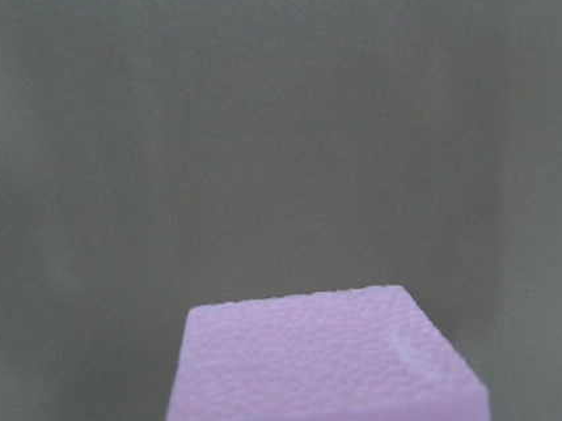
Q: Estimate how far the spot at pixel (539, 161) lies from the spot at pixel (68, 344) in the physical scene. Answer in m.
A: approx 0.14 m
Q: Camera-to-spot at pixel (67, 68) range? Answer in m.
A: Close to 0.16 m.
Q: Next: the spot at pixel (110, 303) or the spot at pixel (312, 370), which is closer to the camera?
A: That's the spot at pixel (312, 370).
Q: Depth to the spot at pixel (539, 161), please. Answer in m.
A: Maybe 0.17 m.
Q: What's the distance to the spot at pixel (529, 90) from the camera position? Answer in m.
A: About 0.17 m from the camera.
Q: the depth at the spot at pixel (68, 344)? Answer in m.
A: The depth is 0.18 m.
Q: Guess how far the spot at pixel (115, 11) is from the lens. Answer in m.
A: That's 0.16 m.
